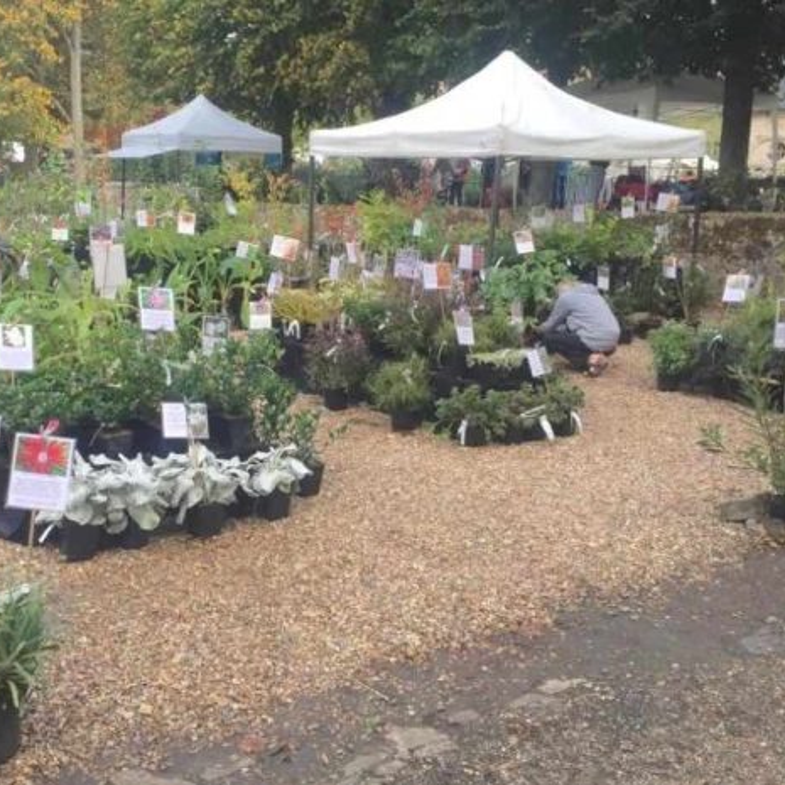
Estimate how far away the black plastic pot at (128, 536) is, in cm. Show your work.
Edges: (107, 535), (150, 535)
Actual size ≈ 17.5 cm
Size in pixels = 150 − 107 = 43 px
Focal length ≈ 1050 px
Depth = focal length × actual size ÷ size in pixels = 1050 × 17.5 ÷ 43 = 427.3 cm
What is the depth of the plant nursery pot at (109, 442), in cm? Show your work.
Edges: (89, 444), (135, 444)
Actual size ≈ 19.5 cm
Size in pixels = 135 − 89 = 46 px
Depth = focal length × actual size ÷ size in pixels = 1050 × 19.5 ÷ 46 = 445.1 cm
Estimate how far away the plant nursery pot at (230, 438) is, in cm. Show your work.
Edges: (209, 439), (256, 439)
Actual size ≈ 21.4 cm
Size in pixels = 256 − 209 = 47 px
Depth = focal length × actual size ÷ size in pixels = 1050 × 21.4 ÷ 47 = 478.1 cm
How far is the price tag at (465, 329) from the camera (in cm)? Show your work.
Edges: (462, 306), (467, 347)
Actual size ≈ 24.5 cm
Size in pixels = √((467 − 462)² + (347 − 306)²) = 41 px
Depth = focal length × actual size ÷ size in pixels = 1050 × 24.5 ÷ 41 = 627.4 cm
